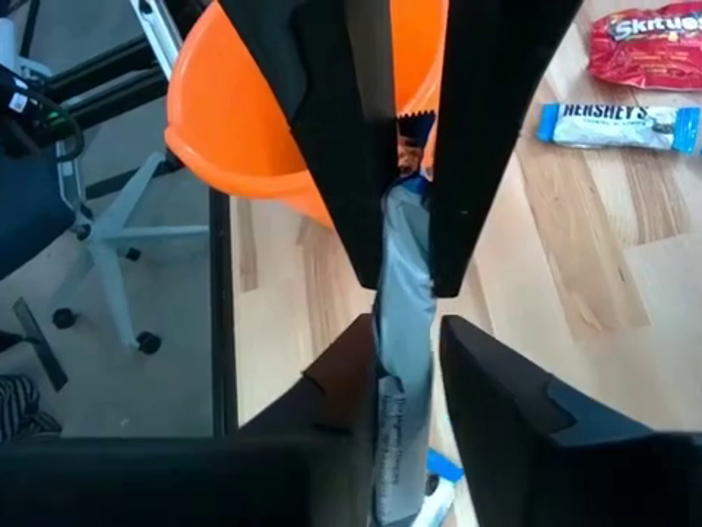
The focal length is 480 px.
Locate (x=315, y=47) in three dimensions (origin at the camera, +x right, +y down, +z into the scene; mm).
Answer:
(-5, -28, 61)

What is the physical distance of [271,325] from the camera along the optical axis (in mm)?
358

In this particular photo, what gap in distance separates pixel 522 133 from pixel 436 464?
0.748 feet

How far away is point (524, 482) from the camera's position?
0.062 m

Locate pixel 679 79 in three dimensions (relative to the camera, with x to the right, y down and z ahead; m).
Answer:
(0.214, -0.120, 0.296)

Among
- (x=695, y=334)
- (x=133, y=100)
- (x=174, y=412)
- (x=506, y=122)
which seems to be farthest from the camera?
(x=174, y=412)

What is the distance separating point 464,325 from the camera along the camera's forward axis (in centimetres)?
9.8

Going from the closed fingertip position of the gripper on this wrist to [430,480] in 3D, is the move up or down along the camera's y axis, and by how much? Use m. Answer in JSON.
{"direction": "down", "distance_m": 0.105}

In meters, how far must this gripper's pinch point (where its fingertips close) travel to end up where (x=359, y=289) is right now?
0.233

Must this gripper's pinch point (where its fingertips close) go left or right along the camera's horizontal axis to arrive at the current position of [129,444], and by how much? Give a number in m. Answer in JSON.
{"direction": "left", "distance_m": 0.033}

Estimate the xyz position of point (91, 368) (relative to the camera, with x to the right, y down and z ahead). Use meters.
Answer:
(-0.807, 0.326, 1.522)

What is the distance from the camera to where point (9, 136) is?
518mm

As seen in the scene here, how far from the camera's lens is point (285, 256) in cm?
37.4

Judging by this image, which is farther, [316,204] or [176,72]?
[176,72]

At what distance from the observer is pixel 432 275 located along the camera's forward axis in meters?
0.082

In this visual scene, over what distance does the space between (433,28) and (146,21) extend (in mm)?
257

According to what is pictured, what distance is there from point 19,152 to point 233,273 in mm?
336

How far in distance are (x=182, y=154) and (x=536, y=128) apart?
0.235m

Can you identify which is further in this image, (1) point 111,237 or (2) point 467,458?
(1) point 111,237

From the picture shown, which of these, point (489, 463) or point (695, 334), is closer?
point (489, 463)

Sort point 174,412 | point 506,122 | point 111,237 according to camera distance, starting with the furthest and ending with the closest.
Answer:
point 111,237
point 174,412
point 506,122

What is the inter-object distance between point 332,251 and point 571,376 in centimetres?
18.4

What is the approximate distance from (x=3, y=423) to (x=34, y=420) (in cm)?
8.2

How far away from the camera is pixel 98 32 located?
2.113 m

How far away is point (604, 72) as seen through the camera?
1.034 feet

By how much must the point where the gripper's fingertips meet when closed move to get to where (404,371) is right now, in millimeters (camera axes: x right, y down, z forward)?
(-7, 1, -23)

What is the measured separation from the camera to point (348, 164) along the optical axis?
0.072 metres
